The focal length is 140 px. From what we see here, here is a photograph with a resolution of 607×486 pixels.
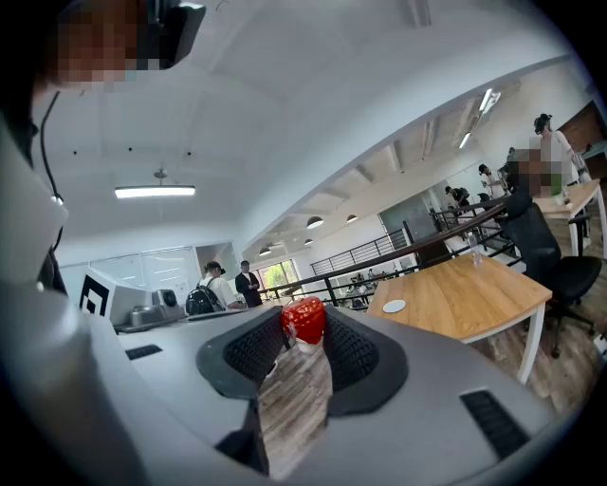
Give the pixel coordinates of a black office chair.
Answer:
(560, 276)

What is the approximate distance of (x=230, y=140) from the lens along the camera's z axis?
2.003 metres

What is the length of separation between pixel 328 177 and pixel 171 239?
2.932 metres

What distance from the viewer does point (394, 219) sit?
19.021 ft

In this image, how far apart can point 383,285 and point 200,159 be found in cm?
325.3

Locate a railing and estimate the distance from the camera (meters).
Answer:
[380,261], 1.424 meters

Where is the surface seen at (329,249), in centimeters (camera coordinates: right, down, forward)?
(133.6, 55.0, 777.5)

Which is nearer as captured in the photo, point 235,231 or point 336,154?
point 336,154

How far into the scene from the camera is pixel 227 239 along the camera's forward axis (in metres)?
2.950

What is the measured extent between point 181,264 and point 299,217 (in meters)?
4.633

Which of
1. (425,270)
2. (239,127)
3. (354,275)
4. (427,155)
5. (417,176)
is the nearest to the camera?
(425,270)

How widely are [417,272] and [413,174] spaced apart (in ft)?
19.461

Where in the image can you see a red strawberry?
(305, 318)

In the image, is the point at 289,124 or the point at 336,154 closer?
the point at 336,154

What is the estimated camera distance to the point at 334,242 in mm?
7574

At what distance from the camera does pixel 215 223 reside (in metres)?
2.878

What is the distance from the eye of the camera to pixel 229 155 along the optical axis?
226.6 cm

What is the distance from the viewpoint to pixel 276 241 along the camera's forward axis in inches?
247.95

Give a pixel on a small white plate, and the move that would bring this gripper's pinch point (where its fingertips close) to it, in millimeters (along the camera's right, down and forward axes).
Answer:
(393, 305), offset (574, 374, 689)

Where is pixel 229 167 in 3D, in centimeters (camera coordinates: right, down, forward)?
(-151.7, -142.7, 249.4)

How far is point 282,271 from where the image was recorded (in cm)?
733.5

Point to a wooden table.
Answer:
(474, 294)
